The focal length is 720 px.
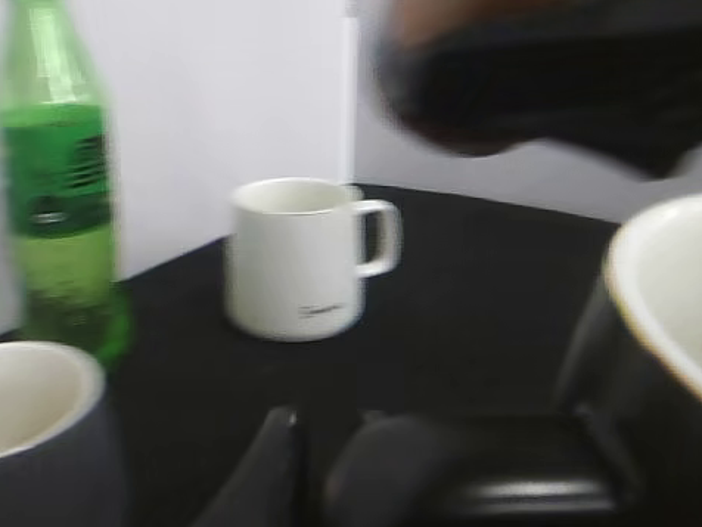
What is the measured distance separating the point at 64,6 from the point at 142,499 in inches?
9.76

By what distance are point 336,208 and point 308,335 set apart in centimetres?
8.4

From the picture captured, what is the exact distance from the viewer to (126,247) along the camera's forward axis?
55.2 centimetres

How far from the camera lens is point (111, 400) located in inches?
15.85

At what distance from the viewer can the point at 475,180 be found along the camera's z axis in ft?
2.528

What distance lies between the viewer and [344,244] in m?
0.468

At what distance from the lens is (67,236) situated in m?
0.381

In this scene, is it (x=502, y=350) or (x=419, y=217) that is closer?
(x=502, y=350)

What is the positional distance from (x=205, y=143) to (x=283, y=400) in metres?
0.278

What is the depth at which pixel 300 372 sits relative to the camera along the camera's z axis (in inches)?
17.10

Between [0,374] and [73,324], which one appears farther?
[73,324]

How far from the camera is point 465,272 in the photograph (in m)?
0.583

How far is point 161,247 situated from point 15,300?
0.135 meters

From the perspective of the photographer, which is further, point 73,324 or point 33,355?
point 73,324

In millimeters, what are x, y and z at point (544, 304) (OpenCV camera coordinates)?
(138, 30, 530)

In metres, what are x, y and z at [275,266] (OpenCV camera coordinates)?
(-0.048, 0.002, 0.455)

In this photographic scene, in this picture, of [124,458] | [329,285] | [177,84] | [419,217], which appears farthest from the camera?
[419,217]

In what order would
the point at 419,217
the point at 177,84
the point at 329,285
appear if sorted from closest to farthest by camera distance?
1. the point at 329,285
2. the point at 177,84
3. the point at 419,217

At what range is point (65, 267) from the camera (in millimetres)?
390

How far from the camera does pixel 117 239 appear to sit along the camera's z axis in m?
0.416

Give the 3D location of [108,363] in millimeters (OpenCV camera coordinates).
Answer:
(-146, 60, 428)

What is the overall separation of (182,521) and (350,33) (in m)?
0.570

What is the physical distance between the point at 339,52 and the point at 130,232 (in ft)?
1.042
